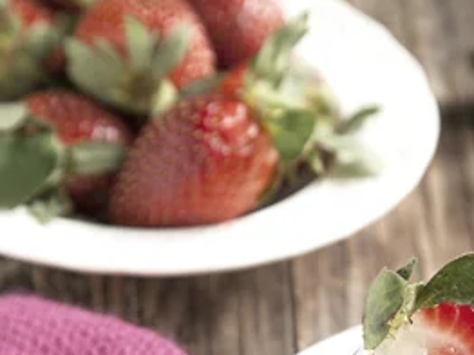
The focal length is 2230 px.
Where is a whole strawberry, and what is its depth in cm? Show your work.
Pixel: (232, 147)
Endpoints: (111, 209), (369, 109)
Size in the image = √((369 − 111)² + (209 − 109)²) = 277 px
Physical size ≈ 7.0 cm
Depth = focal length × physical size / size in the image = 2230 × 7.0 / 277 = 56.4 cm
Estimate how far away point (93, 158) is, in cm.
57.2
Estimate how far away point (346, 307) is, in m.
0.582
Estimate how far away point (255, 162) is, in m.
0.563
